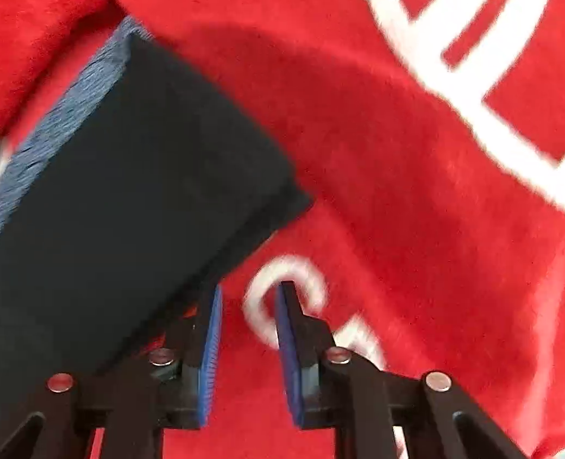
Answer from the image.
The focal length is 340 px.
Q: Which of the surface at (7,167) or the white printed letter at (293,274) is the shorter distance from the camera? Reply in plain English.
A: Comparing the surface at (7,167) with the white printed letter at (293,274), the nearer to the camera is the white printed letter at (293,274).
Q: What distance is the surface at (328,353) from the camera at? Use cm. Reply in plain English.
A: Along the camera's viewing axis, the surface at (328,353) is 8 cm out.
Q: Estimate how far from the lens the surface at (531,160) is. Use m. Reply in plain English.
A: From where the picture was taken, the surface at (531,160) is about 0.10 m away.
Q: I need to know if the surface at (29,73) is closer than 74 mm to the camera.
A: No.
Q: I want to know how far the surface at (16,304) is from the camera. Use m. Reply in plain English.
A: The estimated depth of the surface at (16,304) from the camera is 0.16 m.
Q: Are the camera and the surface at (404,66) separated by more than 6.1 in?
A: No.
